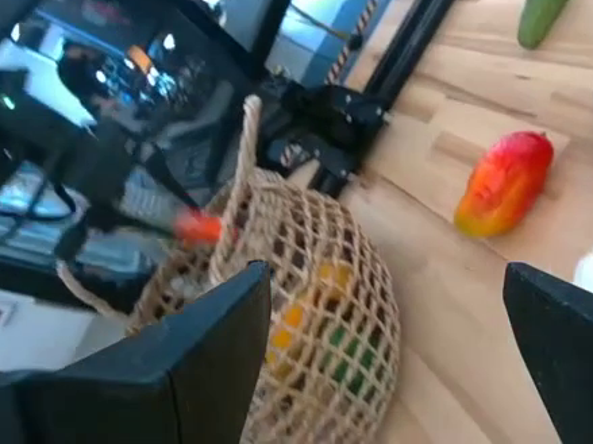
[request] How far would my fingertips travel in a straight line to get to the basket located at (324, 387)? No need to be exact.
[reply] About 0.34 m straight-line.
